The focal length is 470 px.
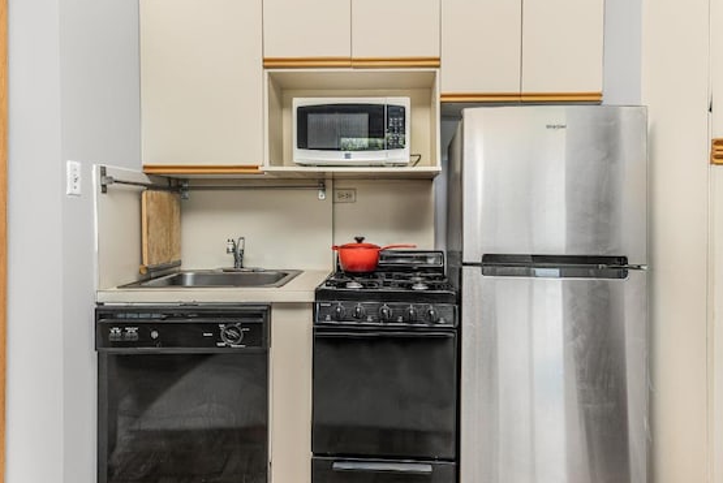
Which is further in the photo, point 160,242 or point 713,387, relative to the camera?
point 160,242

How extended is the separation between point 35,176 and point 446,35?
5.16 ft

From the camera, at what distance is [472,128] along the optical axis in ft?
5.12

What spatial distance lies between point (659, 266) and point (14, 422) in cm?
214

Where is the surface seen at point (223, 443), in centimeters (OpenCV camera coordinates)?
(-49, 72, 168)

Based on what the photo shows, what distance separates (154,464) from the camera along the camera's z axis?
66.0 inches

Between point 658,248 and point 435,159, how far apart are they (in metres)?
0.87

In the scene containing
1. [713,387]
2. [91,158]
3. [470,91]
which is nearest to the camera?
[713,387]

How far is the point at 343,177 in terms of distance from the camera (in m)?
2.27

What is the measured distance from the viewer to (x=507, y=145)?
1.54 meters

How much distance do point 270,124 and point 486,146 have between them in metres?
0.95

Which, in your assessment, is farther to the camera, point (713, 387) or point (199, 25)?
point (199, 25)

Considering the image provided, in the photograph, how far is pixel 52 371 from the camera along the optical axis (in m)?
1.47

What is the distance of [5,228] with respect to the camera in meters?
1.44

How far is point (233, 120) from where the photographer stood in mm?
1980

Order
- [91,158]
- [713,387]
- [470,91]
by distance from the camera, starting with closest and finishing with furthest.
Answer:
[713,387], [91,158], [470,91]

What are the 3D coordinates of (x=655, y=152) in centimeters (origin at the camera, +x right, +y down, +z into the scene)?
(102, -31, 159)

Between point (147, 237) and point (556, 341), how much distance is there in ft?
5.43

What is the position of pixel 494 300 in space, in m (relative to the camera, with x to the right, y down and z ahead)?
(0.44, 0.20, 1.55)

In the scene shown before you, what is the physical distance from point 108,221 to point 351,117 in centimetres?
101

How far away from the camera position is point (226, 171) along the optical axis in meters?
2.00

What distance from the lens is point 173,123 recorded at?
6.51ft

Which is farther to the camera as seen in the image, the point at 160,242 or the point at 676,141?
the point at 160,242
